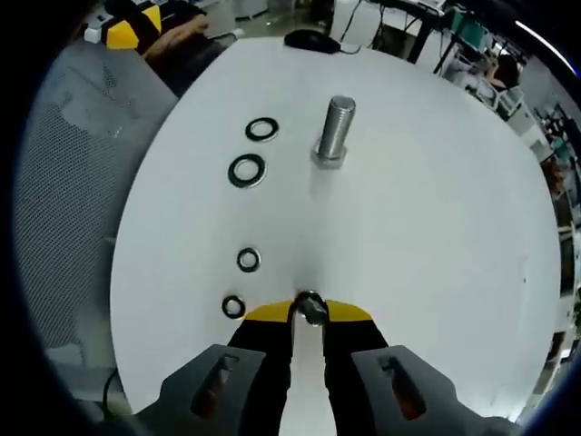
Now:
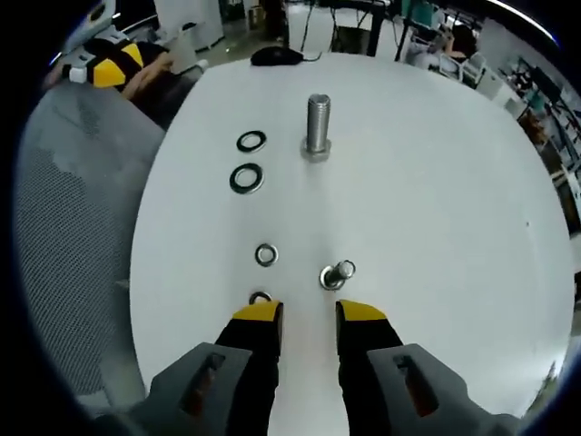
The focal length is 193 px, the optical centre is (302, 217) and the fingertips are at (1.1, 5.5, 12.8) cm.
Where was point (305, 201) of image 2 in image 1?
[303, 209]
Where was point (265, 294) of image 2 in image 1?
[239, 299]
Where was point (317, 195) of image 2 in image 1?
[317, 205]
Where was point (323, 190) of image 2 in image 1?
[326, 200]
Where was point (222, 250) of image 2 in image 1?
[206, 244]
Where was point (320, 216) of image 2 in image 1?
[315, 229]
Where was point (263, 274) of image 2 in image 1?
[241, 279]
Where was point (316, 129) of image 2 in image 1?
[333, 134]
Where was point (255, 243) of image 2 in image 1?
[240, 245]
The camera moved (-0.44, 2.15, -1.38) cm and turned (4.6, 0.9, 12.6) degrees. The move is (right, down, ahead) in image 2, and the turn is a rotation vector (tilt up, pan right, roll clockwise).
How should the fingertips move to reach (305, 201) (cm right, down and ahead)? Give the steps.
Same point in image 1: (303, 209)
Lens distortion: small
Corrected for the turn = (303, 209) rotated by (-4.6, -0.9, -12.6) degrees = (300, 225)
Disparity in y = 225 - 201 = 24 px
Pixels from centre = 225 - 217 = 8 px
Depth = (focal length × move down - pixels from centre × move ahead) / disparity = (193 × 2.15 - 8 × (-1.38)) / 24 = (414.95 - (-11.04)) / 24 = 425.99 / 24 = 17.7 cm
Right of the camera = (x - centre x) × depth / focal length = (305 - 302) × 17.7 / 193 = 0.3 cm
Down from the camera = (y - centre y) × depth / focal length = (201 - 217) × 17.7 / 193 = -1.5 cm
From the fingertips = (right, down, depth) - fingertips = (0.3, -1.5, 17.7) - (1.1, 5.5, 12.8) = (-0.8, -7.0, 4.9) cm
Would closing now pinch that exact spot? no
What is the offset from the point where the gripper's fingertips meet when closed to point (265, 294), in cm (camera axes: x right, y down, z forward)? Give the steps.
Same point in image 1: (239, 299)
Lens distortion: too large to triangulate
Depth ≈ 14.0 cm
Right of the camera ≈ -2.9 cm
Down from the camera ≈ 6.0 cm
From the fingertips = (right, down, depth) - fingertips = (-2.9, 6.0, 14.0) - (1.1, 5.5, 12.8) = (-4.0, 0.5, 1.2) cm
Would closing now pinch that exact spot? maybe
